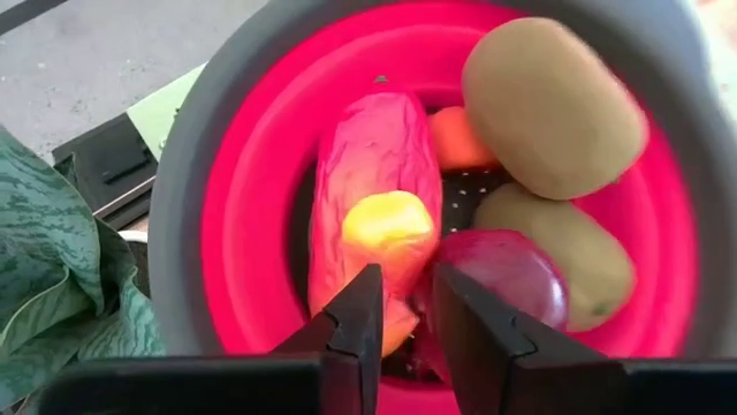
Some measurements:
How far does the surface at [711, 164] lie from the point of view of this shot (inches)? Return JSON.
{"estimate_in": 5.1}
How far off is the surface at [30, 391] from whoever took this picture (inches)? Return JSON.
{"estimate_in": 6.9}
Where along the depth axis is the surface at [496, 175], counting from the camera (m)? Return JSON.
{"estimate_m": 0.178}
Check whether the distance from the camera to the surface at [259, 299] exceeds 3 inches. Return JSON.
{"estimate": true}
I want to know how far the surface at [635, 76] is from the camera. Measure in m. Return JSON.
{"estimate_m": 0.136}
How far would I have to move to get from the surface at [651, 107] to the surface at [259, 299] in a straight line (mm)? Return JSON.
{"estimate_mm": 166}
